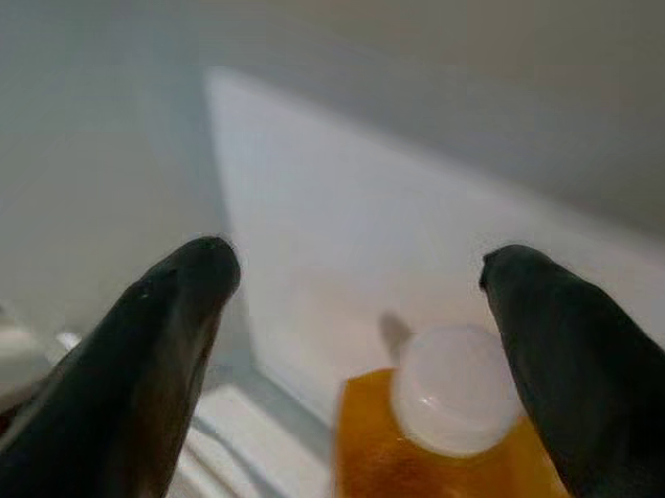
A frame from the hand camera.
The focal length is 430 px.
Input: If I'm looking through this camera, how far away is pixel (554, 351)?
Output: 73 millimetres.
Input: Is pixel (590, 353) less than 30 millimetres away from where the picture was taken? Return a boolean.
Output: False
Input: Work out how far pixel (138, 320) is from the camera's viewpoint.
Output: 66 millimetres.
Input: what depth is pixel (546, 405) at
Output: 77 millimetres.
